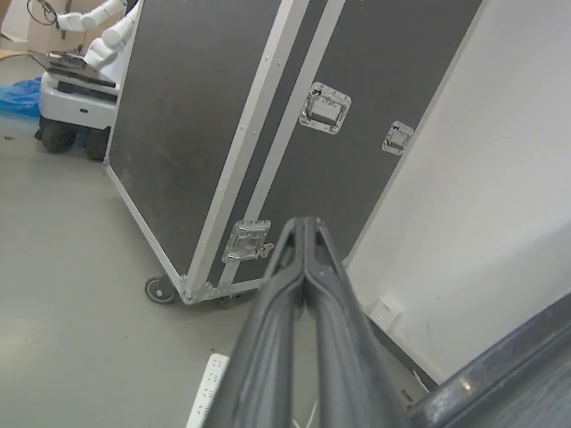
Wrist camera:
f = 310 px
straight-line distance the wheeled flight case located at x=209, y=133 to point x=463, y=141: 0.909 m
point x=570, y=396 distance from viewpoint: 0.115 m
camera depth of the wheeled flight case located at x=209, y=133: 0.848 m
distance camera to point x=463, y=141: 1.105 m
